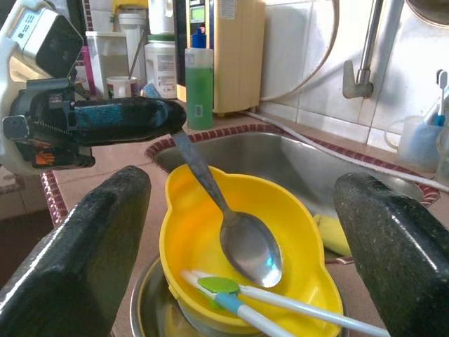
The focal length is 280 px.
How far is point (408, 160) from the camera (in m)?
0.475
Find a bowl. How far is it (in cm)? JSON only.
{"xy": [189, 240], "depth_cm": 21.9}
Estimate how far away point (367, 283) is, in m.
0.080
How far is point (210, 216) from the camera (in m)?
0.237
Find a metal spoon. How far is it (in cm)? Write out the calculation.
Pixel: (250, 247)
Endpoints: (174, 133), (275, 285)
Span in the image = sqrt((275 - 174)^2 + (285 - 133)^2) = 182 px
Real span ≈ 12.8 cm
Depth = focal length * real span / span in the image = 280 * 12.8 / 182 = 19.7 cm
